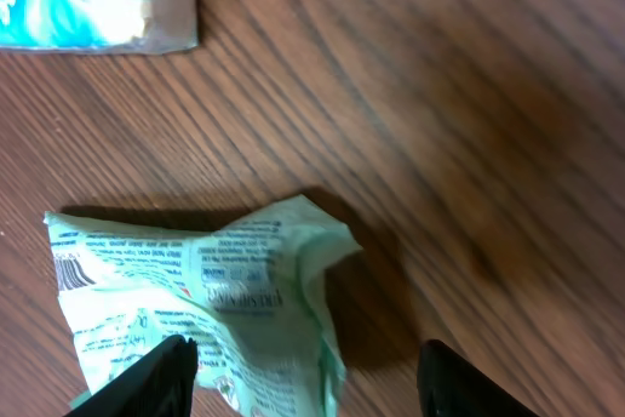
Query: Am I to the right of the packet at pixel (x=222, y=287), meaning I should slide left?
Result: Yep
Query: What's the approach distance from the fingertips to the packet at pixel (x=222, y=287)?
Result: 1.6 centimeters
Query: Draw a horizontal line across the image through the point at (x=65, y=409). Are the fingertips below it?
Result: Nope
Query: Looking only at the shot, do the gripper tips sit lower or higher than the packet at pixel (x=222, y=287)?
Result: Lower
